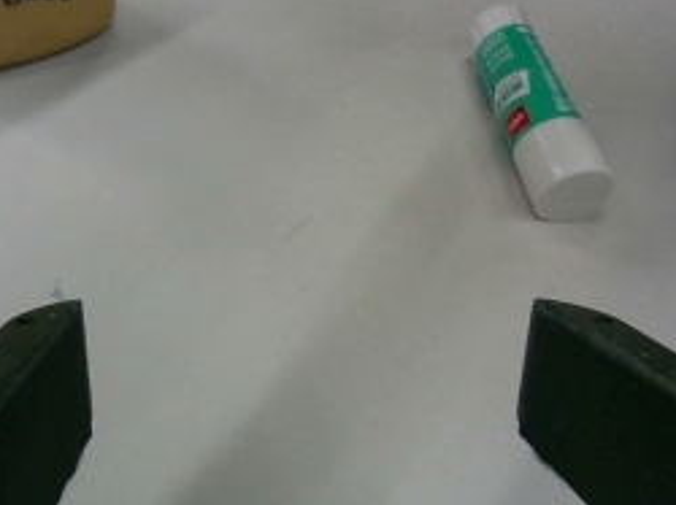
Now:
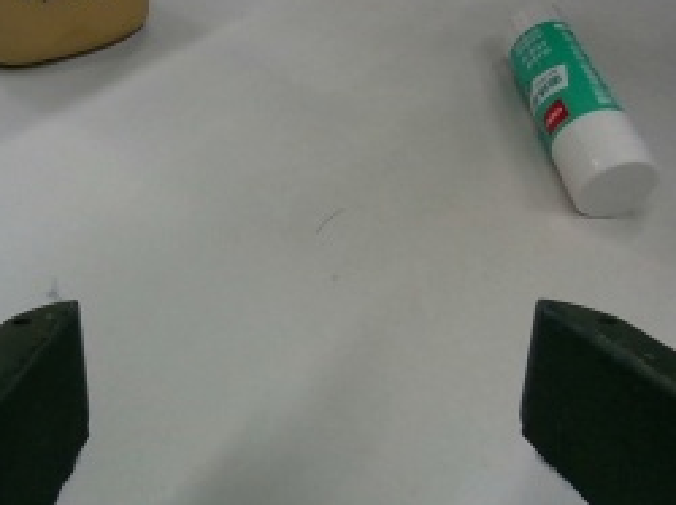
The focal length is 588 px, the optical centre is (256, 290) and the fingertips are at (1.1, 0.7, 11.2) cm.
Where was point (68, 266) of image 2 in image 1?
[48, 272]
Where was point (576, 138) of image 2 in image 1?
[537, 145]
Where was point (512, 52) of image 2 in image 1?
[477, 54]
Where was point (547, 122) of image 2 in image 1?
[510, 127]
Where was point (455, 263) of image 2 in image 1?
[421, 268]
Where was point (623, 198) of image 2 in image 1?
[580, 204]
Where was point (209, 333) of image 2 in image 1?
[189, 339]
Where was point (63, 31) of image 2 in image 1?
[28, 35]
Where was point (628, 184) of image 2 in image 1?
[585, 192]
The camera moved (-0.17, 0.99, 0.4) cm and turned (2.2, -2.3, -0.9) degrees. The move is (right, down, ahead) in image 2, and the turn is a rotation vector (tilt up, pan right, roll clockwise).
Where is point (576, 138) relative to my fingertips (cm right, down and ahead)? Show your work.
Match in image 1: (537, 145)
Lens distortion: small
Corrected for the turn = (537, 145) rotated by (-2.2, 2.3, 0.9) degrees = (566, 171)
Parallax in y = 171 - 138 = 33 px
Pixels from centre = 171 - 290 = -119 px
Depth = (focal length * move down - pixels from centre * move ahead) / parallax = (588 * 0.99 - (-119) * 0.4) / 33 = (582.12 - (-47.6)) / 33 = 629.72 / 33 = 19.1 cm
Right of the camera = (x - centre x) * depth / focal length = (576 - 256) * 19.1 / 588 = 10.4 cm
Down from the camera = (y - centre y) * depth / focal length = (138 - 290) * 19.1 / 588 = -4.9 cm
From the fingertips = (right, down, depth) - fingertips = (10.4, -4.9, 19.1) - (1.1, 0.7, 11.2) = (9.3, -5.6, 7.9) cm
Is that point where the fingertips would close? no
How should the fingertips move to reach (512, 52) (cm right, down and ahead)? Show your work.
Match in image 1: (477, 54)
Lens distortion: small
Corrected for the turn = (477, 54) rotated by (-2.2, 2.3, 0.9) degrees = (504, 80)
Parallax in y = 80 - 52 = 28 px
Pixels from centre = 80 - 290 = -210 px
Depth = (focal length * move down - pixels from centre * move ahead) / parallax = (588 * 0.99 - (-210) * 0.4) / 28 = (582.12 - (-84)) / 28 = 666.12 / 28 = 23.8 cm
Right of the camera ~ 10.5 cm
Down from the camera ~ -9.7 cm
From the fingertips = (right, down, depth) - fingertips = (10.5, -9.7, 23.8) - (1.1, 0.7, 11.2) = (9.4, -10.4, 12.6) cm
Is that point where the fingertips would close? no
